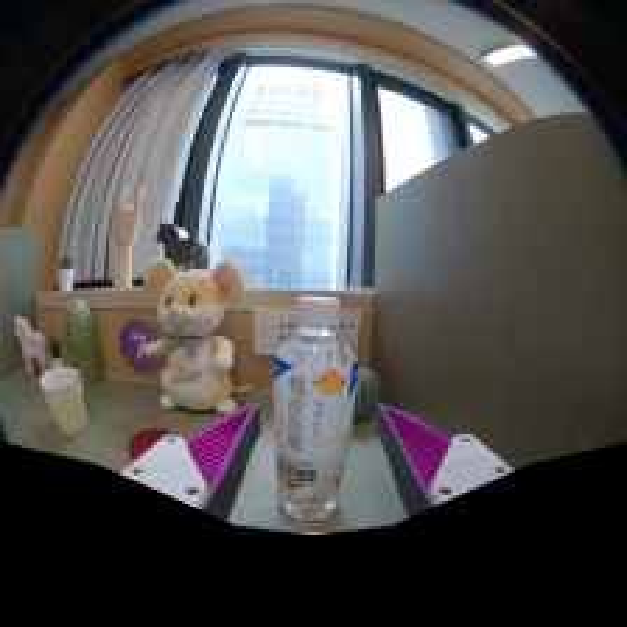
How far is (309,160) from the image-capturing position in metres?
1.05

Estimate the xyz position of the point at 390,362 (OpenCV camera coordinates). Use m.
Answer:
(0.137, 0.089, 0.419)

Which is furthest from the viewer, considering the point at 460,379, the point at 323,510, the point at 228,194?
the point at 228,194

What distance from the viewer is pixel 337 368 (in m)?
0.16

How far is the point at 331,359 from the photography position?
16.2cm

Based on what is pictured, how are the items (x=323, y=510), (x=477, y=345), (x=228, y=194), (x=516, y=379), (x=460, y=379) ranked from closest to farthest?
(x=516, y=379) < (x=323, y=510) < (x=477, y=345) < (x=460, y=379) < (x=228, y=194)

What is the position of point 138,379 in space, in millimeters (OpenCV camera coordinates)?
(-395, 150, 429)

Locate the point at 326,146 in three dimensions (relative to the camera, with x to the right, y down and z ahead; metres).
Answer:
(0.061, -0.858, 1.057)

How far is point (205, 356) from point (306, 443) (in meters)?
0.26

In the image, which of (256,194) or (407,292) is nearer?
(407,292)

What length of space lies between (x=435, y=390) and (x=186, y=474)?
0.30 m

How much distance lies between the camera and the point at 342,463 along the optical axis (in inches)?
6.98

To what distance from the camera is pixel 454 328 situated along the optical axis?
0.826ft

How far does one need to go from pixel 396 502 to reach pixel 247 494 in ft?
0.54

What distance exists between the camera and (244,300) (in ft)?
1.45

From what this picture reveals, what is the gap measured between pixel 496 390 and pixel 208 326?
1.273 ft

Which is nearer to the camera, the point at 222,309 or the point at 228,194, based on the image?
the point at 222,309

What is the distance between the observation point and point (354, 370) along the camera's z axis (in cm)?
17.0

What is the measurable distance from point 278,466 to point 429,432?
0.453ft

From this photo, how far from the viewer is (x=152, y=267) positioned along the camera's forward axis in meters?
0.35

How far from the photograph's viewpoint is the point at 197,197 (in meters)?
0.85

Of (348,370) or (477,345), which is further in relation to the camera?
(477,345)

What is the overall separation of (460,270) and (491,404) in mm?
150
